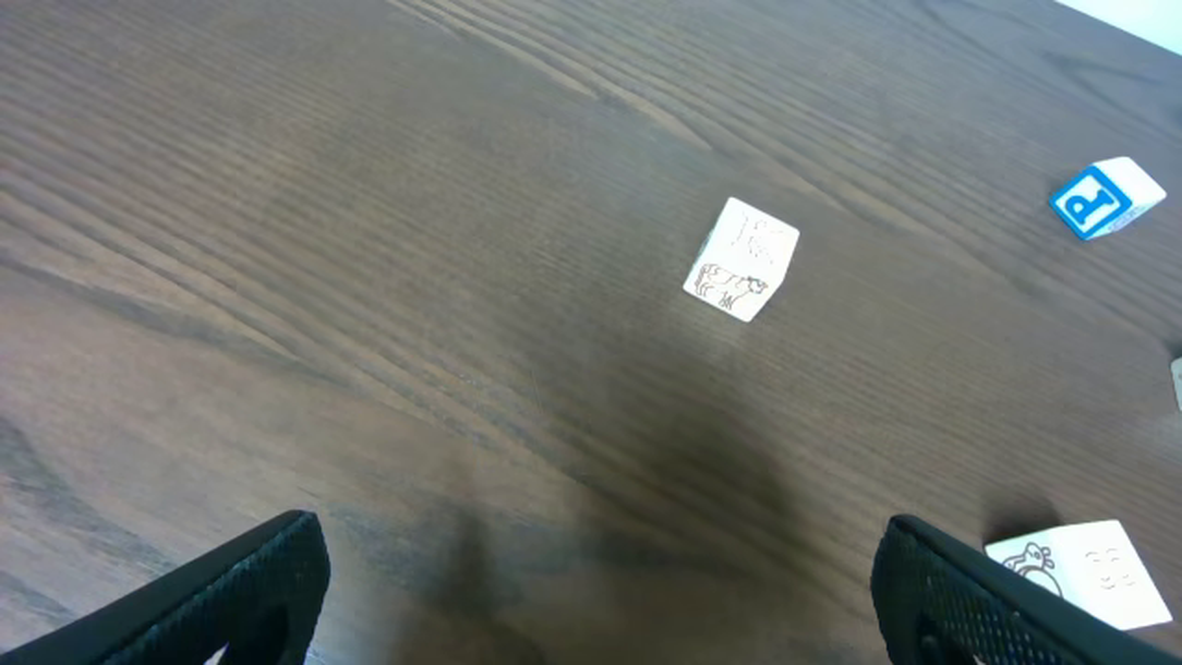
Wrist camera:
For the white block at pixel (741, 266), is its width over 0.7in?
Yes
